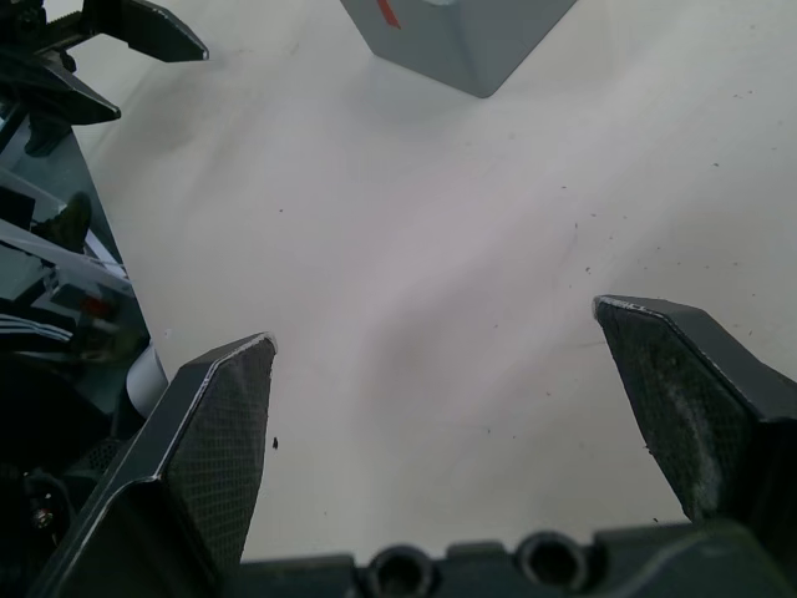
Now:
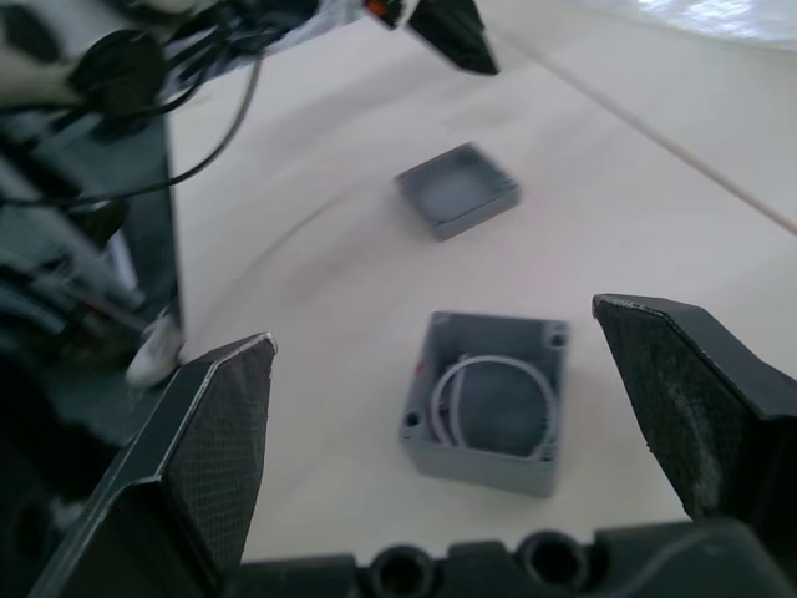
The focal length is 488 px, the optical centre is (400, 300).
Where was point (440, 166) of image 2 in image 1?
out of view
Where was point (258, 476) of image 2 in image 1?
on the gripper
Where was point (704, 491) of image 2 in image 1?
on the gripper
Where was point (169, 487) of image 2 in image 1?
on the gripper
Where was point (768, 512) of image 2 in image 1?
on the gripper
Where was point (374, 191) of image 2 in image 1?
out of view
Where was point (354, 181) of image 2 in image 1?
out of view
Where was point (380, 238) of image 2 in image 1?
out of view
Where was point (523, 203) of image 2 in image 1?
out of view
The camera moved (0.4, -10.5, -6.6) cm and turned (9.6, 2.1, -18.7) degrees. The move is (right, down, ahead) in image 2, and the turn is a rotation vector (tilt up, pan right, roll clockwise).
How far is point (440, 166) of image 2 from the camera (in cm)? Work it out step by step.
Same point in image 1: out of view, so can't triangulate
Depth by eye ~ 39.0 cm
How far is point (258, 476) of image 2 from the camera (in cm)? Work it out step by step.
Same point in image 1: it moves with the camera, so can't triangulate
Depth by eye ~ 8.9 cm
